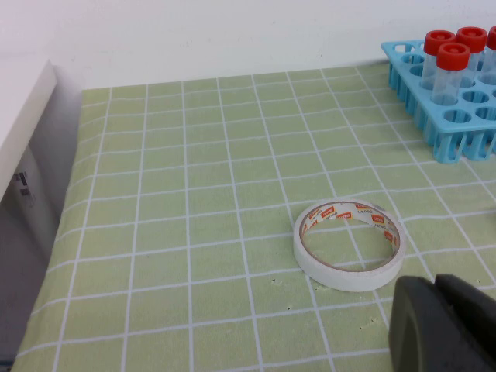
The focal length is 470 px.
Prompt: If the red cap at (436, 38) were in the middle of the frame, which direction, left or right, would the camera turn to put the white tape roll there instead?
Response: Left.

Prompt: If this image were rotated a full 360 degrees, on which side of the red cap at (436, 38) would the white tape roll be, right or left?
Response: Left.

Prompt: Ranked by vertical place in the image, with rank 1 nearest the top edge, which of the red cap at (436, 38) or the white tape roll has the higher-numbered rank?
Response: The white tape roll.

